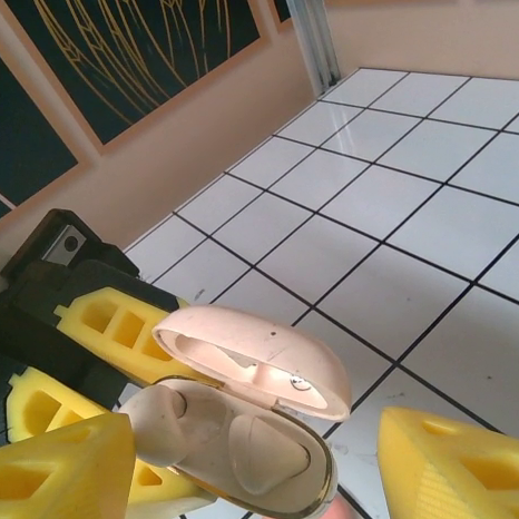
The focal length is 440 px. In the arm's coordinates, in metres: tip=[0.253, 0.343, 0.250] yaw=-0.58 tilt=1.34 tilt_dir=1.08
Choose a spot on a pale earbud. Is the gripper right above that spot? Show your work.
Pale earbud: pixel (156, 409)
Spot straight below the gripper: (264, 449)
Error right in the image ≈ -0.020 m
Error up in the image ≈ 0.006 m
Image right, in the arm's axes = (cos(yaw), sin(yaw)) = (cos(-0.58), sin(-0.58)) = (0.836, -0.548)
Image up, in the arm's axes = (-sin(yaw), cos(yaw)) = (0.548, 0.836)
Move = error right · image right + error up · image up = -0.020 · (0.836, -0.548) + 0.006 · (0.548, 0.836) = (-0.013, 0.016) m
Goal = tip + move = (0.253, 0.343) + (-0.013, 0.016) = (0.240, 0.359) m
Length of the move = √((-0.013)² + 0.016²) = 0.021 m
Lined up (within 0.02 m)? 0.021 ≥ 0.02, so no
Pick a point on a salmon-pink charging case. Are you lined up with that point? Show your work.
Salmon-pink charging case: pixel (227, 433)
Spot straight below the gripper: (264, 449)
Error right in the image ≈ -0.009 m
Error up in the image ≈ 0.005 m
Image right, in the arm's axes = (cos(yaw), sin(yaw)) = (cos(-0.58), sin(-0.58)) = (0.836, -0.548)
Image up, in the arm's axes = (-sin(yaw), cos(yaw)) = (0.548, 0.836)
Move = error right · image right + error up · image up = -0.009 · (0.836, -0.548) + 0.005 · (0.548, 0.836) = (-0.005, 0.009) m
Goal = tip + move = (0.253, 0.343) + (-0.005, 0.009) = (0.248, 0.352) m
Length of the move = √((-0.005)² + 0.009²) = 0.010 m
Lined up (within 0.02 m)? 0.010 < 0.02, so yes
